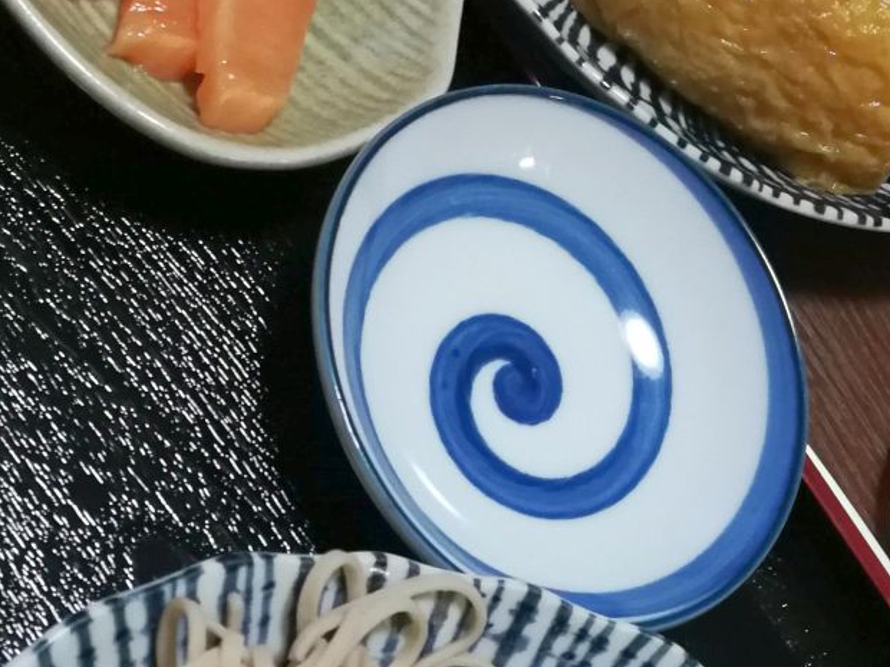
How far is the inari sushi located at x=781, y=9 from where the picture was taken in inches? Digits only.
15.7
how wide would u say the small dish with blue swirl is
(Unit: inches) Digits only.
3.9
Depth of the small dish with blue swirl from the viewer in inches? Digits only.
15.5
